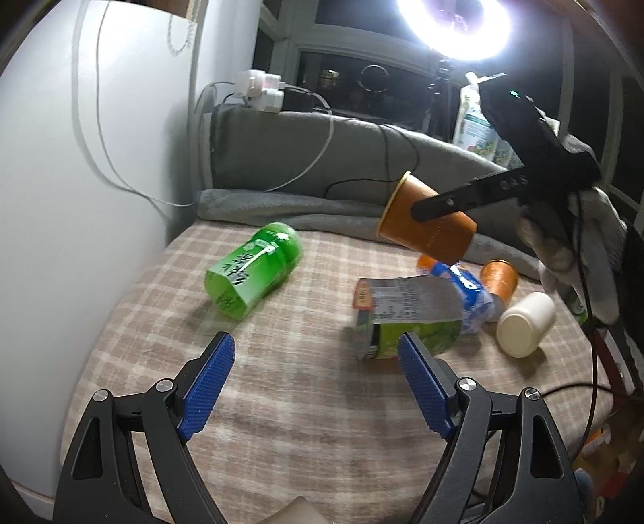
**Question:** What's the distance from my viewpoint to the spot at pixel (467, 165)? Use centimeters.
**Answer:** About 37.0 centimeters.

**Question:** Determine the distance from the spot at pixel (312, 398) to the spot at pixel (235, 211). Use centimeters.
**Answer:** I'd say 31.9 centimeters.

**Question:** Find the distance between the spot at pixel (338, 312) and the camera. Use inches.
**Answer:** Somewhere near 11.1 inches.

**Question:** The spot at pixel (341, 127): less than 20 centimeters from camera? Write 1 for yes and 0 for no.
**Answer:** 0

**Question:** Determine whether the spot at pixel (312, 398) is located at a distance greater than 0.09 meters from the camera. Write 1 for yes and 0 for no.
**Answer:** 1

